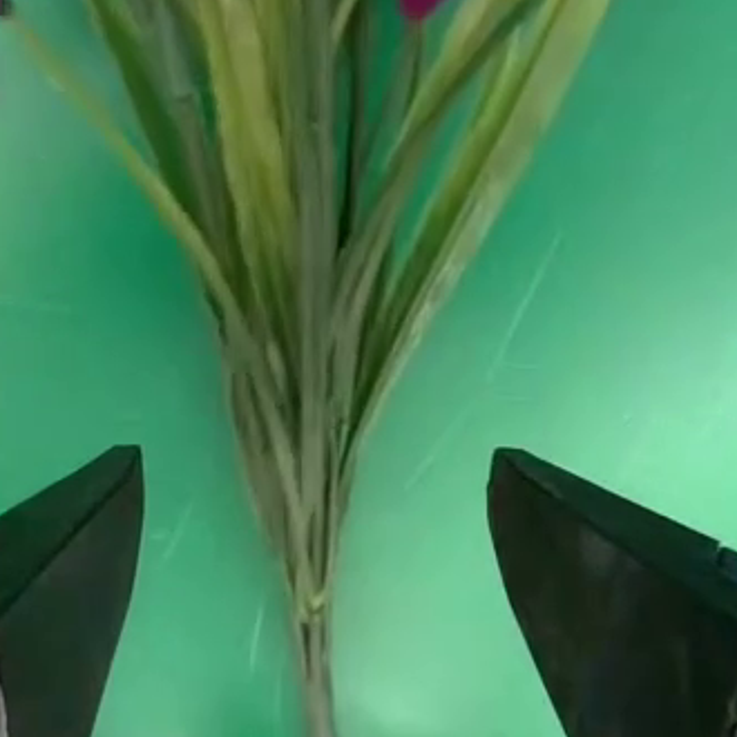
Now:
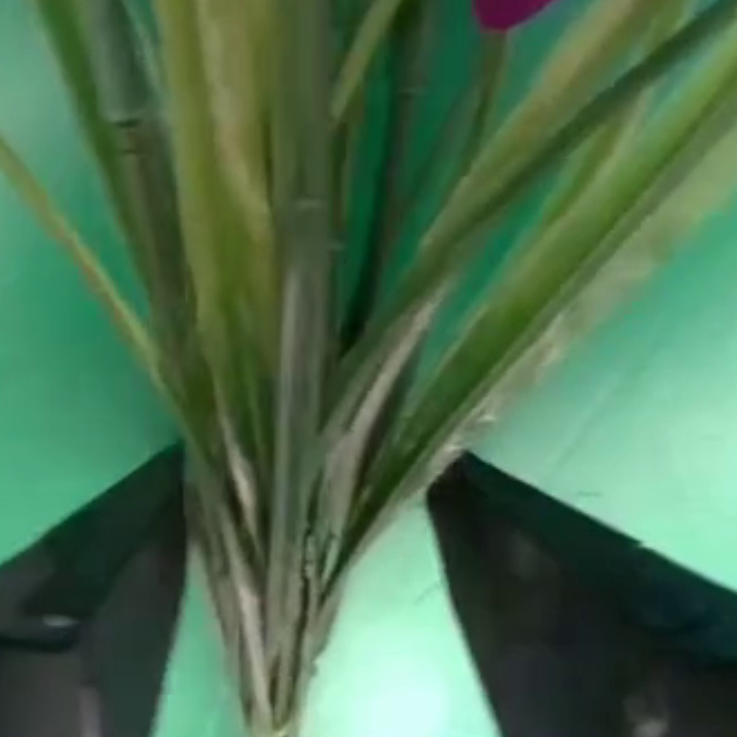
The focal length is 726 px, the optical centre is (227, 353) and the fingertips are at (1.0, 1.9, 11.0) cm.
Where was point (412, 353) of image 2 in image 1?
[387, 247]
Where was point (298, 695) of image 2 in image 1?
[329, 563]
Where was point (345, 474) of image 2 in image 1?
[348, 351]
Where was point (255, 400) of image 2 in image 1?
[281, 295]
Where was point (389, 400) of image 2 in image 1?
[375, 285]
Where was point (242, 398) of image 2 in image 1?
[271, 293]
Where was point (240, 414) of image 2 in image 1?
[271, 305]
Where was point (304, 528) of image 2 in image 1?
[325, 391]
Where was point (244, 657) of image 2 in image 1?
[286, 517]
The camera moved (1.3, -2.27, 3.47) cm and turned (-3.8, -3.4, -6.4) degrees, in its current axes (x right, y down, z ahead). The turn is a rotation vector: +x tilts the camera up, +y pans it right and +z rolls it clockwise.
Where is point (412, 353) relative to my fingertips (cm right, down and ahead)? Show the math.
Same point in image 1: (387, 247)
Lens distortion: small
Without the rotation = (387, 247) rotated by (3.8, 3.4, 6.4) degrees = (449, 217)
Disparity in y = 217 − 353 = -136 px
Pixels from centre = 217 − 353 = -136 px
Depth = (focal length × move down − pixels from centre × move ahead) / disparity = (726 × (-2.27) − (-136) × 3.47) / (-136) = (-1648.02 − (-471.92)) / (-136) = -1176.1 / (-136) = 8.6 cm
Right of the camera = (x − centre x) × depth / focal length = (412 − 227) × 8.6 / 726 = 2.2 cm
Down from the camera = (y − centre y) × depth / focal length = (353 − 353) × 8.6 / 726 = 0.0 cm
From the fingertips = (right, down, depth) − fingertips = (2.2, 0.0, 8.6) − (1.0, 1.9, 11.0) = (1.2, -1.9, -2.4) cm
Between the fingers? no
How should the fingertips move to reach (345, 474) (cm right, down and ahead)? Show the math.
Same point in image 1: (348, 351)
Lens distortion: small
Without the rotation = (348, 351) rotated by (3.8, 3.4, 6.4) degrees = (395, 319)
Disparity in y = 319 − 474 = -155 px
Pixels from centre = 319 − 353 = -34 px
Depth = (focal length × move down − pixels from centre × move ahead) / disparity = (726 × (-2.27) − (-34) × 3.47) / (-155) = (-1648.02 − (-117.98)) / (-155) = -1530.04 / (-155) = 9.9 cm
Right of the camera = (x − centre x) × depth / focal length = (345 − 227) × 9.9 / 726 = 1.6 cm
Down from the camera = (y − centre y) × depth / focal length = (474 − 353) × 9.9 / 726 = 1.7 cm
From the fingertips = (right, down, depth) − fingertips = (1.6, 1.7, 9.9) − (1.0, 1.9, 11.0) = (0.6, -0.2, -1.1) cm
Between the fingers? yes
